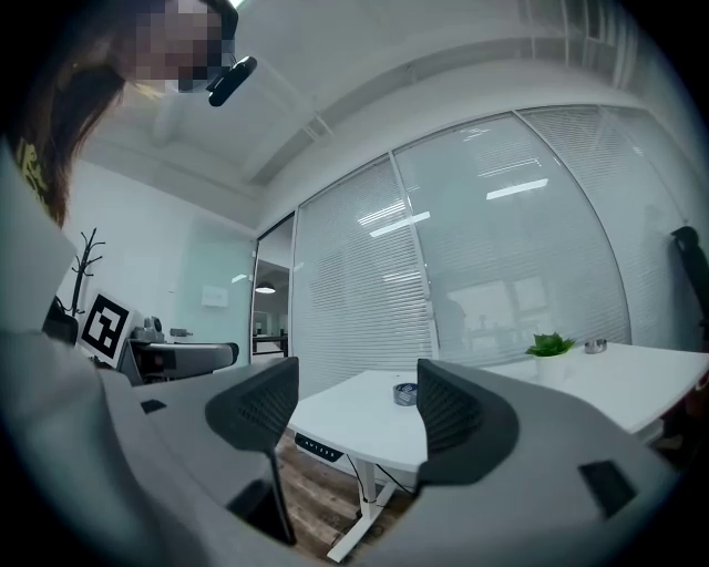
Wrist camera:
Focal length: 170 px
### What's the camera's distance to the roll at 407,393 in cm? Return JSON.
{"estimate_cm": 42.0}

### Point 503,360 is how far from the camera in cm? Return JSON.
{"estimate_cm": 54.7}

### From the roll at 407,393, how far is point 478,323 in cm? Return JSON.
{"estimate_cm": 48.7}

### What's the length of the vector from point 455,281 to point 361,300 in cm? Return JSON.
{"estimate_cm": 54.5}

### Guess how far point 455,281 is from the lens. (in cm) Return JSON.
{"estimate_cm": 74.5}

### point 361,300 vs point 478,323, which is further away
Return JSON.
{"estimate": "point 361,300"}

